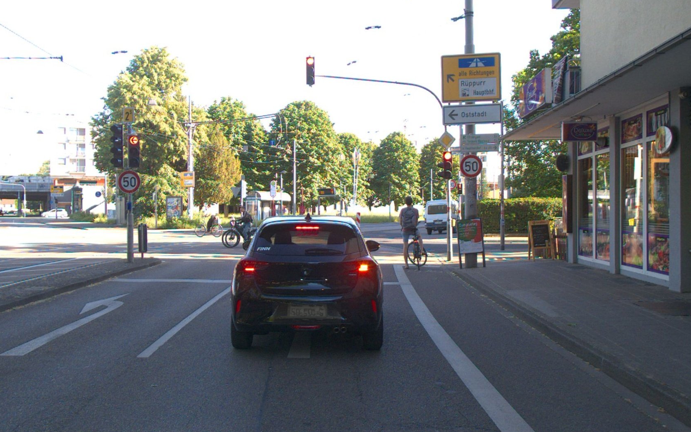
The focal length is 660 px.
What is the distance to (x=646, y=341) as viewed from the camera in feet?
23.3

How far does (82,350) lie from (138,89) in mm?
52559

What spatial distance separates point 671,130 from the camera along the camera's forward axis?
10900mm

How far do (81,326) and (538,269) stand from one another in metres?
10.4

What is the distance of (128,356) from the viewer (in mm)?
6855

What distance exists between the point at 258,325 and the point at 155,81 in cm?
5431

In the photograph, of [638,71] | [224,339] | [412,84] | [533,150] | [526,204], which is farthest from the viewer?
[533,150]

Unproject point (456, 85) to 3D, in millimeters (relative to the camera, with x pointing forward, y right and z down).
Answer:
(17618, 2931, -3299)

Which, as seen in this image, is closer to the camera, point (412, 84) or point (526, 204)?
point (412, 84)

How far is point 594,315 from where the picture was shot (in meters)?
8.78

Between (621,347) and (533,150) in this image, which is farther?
(533,150)

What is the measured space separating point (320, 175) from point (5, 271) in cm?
6212

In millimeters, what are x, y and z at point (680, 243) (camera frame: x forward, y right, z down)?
(10889, 5453, 432)

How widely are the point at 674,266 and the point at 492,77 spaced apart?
7831 millimetres

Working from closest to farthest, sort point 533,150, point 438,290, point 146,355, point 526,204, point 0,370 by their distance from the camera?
point 0,370 → point 146,355 → point 438,290 → point 526,204 → point 533,150

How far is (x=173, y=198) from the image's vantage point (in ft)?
183

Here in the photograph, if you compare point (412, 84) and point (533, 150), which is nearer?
point (412, 84)

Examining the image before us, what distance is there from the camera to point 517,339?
8.11 metres

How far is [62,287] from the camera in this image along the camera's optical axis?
11.7 meters

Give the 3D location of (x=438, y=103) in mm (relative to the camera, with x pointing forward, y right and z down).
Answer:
(17691, 2473, -2847)

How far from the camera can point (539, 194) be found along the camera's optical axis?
42.9m

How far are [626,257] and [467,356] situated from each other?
791 cm

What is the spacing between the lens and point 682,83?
34.9 ft
